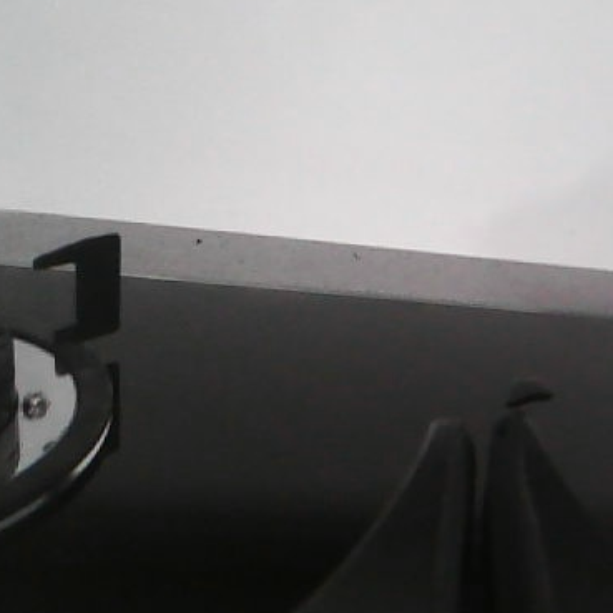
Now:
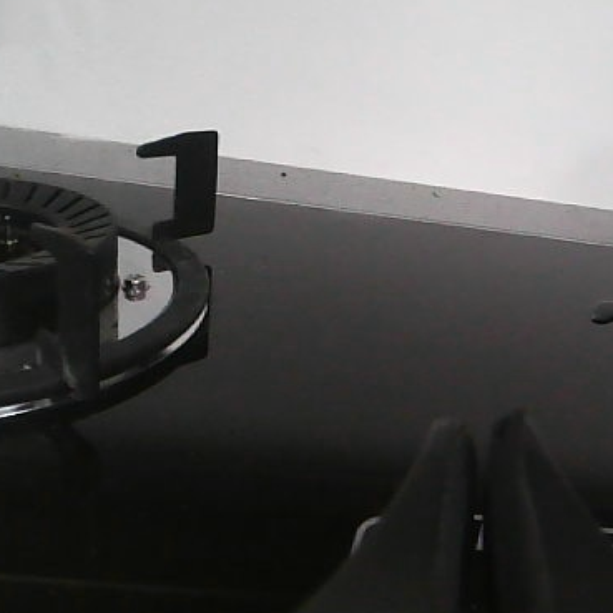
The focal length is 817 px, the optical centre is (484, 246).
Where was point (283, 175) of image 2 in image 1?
[198, 242]
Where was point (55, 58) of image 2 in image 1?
out of view
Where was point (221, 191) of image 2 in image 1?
[130, 274]
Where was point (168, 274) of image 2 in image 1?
[71, 383]
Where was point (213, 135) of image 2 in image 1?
[114, 239]
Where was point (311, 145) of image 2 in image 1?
[227, 210]
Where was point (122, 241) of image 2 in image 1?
[21, 349]
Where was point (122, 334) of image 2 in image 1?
[18, 467]
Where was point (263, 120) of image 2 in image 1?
[176, 187]
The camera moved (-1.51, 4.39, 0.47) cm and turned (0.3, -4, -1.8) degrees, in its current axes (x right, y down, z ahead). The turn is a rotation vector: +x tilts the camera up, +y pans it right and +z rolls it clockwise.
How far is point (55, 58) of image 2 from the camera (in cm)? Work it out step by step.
Same point in image 1: out of view, so can't triangulate
Depth ≈ 53.4 cm
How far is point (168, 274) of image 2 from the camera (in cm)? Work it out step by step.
Same point in image 1: (71, 383)
Lens distortion: small
Corrected for the turn = (71, 383) rotated by (-0.3, 4, 1.8) degrees = (136, 371)
Shift in y = 371 − 274 = 97 px
Pixels from centre = 371 − 246 = 125 px
Depth = (focal length × move down − pixels from centre × move ahead) / shift = (817 × 4.39 − 125 × 0.47) / 97 = (3586.63 − 58.75) / 97 = 3527.88 / 97 = 36.4 cm
